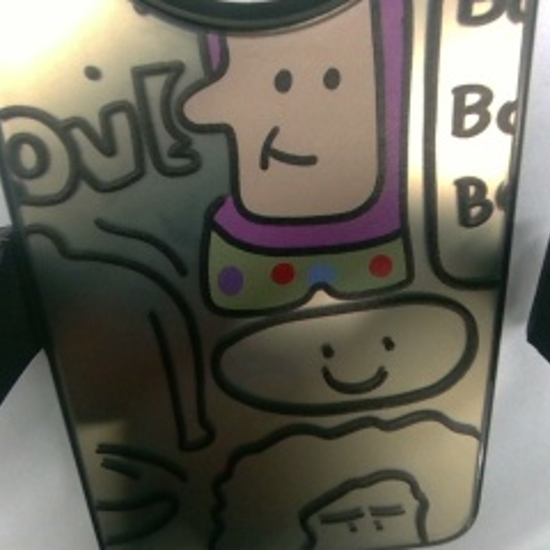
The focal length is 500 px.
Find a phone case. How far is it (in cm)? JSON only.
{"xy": [257, 150], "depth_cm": 6.4}
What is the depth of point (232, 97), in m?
0.06
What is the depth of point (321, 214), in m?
0.07
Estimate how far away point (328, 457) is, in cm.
8.1
